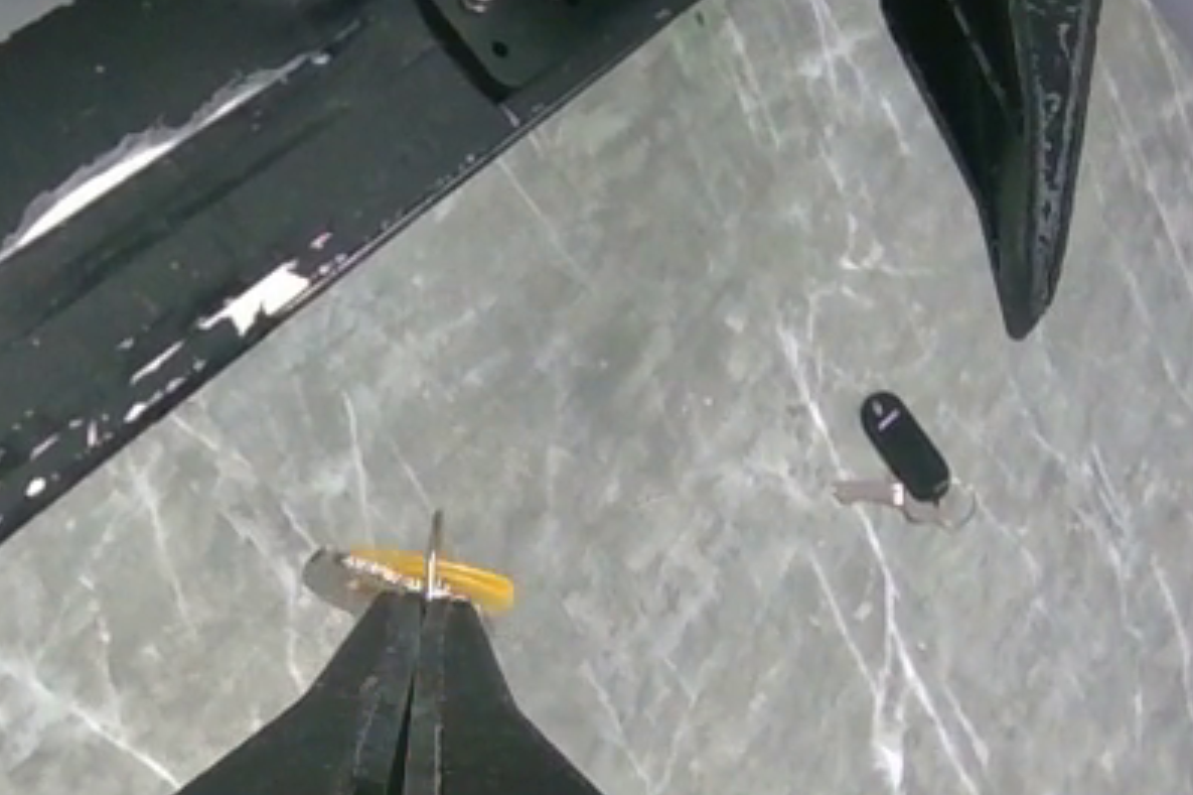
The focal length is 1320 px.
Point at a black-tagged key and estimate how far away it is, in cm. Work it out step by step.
Pixel: (904, 445)
Edge pixels: (870, 396), (941, 498)
Size in pixels = √((941 - 870)² + (498 - 396)²) = 124 px
Actual size ≈ 4.9 cm
Distance from the camera = focal length × actual size / size in pixels = 1320 × 4.9 / 124 = 52.2 cm
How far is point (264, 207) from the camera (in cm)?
43.1
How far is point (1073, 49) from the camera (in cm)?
20.8
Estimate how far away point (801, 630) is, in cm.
48.2
